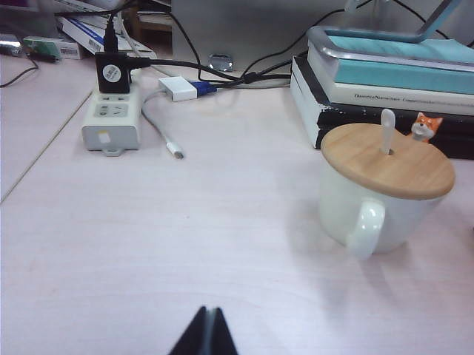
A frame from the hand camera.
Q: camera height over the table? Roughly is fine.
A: 0.22 m
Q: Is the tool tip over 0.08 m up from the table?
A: Yep
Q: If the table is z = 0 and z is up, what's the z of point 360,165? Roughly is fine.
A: 0.08 m
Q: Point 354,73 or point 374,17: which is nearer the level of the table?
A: Point 354,73
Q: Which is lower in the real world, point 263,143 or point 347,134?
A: Point 263,143
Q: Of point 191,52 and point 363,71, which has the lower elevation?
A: Point 191,52
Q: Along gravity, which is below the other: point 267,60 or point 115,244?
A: Point 115,244
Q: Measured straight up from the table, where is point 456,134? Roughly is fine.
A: 0.03 m
